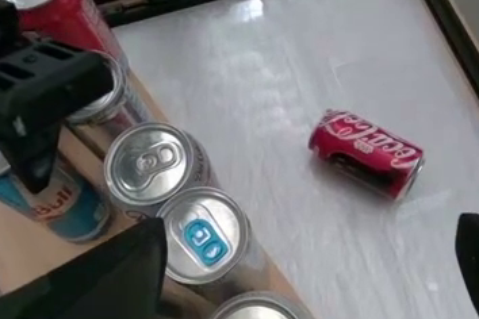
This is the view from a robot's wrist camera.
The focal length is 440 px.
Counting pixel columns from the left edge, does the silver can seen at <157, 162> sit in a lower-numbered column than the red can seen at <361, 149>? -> yes
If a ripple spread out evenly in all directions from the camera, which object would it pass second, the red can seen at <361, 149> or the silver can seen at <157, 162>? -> the red can
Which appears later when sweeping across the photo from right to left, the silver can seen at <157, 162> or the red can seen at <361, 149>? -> the silver can
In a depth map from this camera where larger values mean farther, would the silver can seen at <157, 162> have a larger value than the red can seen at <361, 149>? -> no
